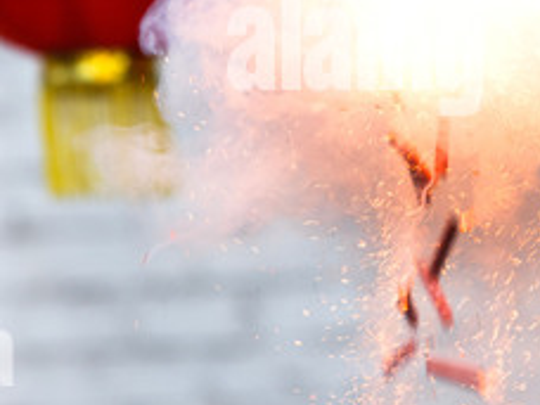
The breadth of the yellow tassel is about 0.11 m.
The range from the camera to the yellow tassel is 1.98 m.
